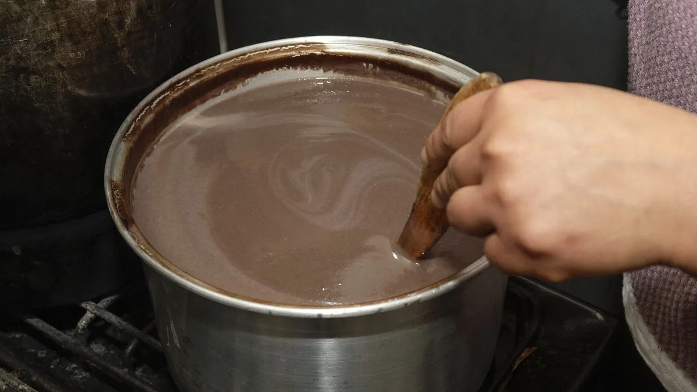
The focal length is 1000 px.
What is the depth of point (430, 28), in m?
0.801
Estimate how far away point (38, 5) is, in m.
0.636
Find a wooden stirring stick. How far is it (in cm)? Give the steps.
Location: (425, 208)
Endpoints: (410, 256), (481, 73)
Apparent span = sqrt((481 - 410)^2 + (256 - 73)^2) = 196 px
True span ≈ 12.0 cm
Distance = focal length * true span / apparent span = 1000 * 12.0 / 196 = 61.2 cm
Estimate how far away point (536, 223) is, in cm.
49.0
